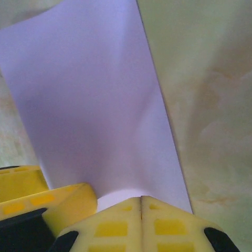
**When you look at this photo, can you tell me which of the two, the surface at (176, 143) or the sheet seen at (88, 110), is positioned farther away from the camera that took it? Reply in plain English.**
Of the surface at (176, 143) and the sheet seen at (88, 110), the camera is farther from the sheet seen at (88, 110).

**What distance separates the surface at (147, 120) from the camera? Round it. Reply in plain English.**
The camera is separated from the surface at (147, 120) by 3 in.

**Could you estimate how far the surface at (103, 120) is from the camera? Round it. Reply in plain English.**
The surface at (103, 120) lies at roughly 4 in from the camera.

